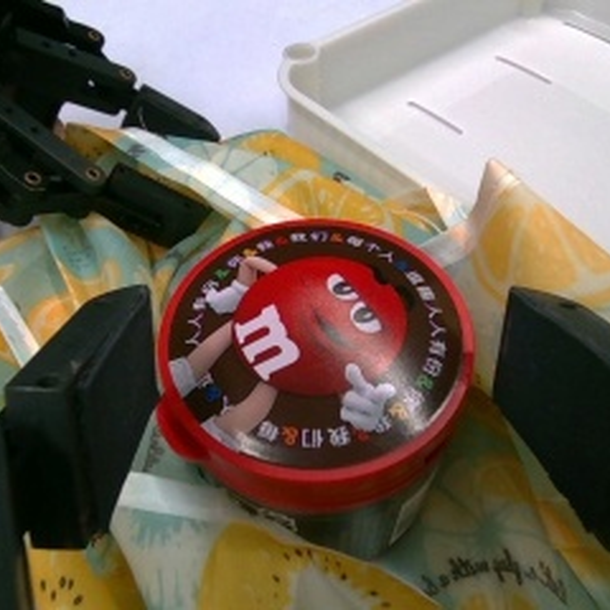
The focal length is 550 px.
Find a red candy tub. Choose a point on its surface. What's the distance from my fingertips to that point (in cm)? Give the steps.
Where the fingertips would meet: pixel (322, 337), depth ~ 11.2 cm
Red candy tub: pixel (318, 334), depth ~ 10.9 cm
Ahead = object depth - fingertip depth = 10.9 - 11.2 = -0.3 cm
Right of the fingertips ~ -0.1 cm
Down from the fingertips ~ -0.1 cm
Distance = sqrt(ahead**2 + right**2 + down**2) = sqrt((-0.3)**2 + (-0.1)**2 + (-0.1)**2) = 0.3 cm
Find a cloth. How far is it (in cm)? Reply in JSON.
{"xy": [494, 552], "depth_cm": 14.6}
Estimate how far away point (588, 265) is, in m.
0.102
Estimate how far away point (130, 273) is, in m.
0.170
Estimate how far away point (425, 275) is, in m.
0.118
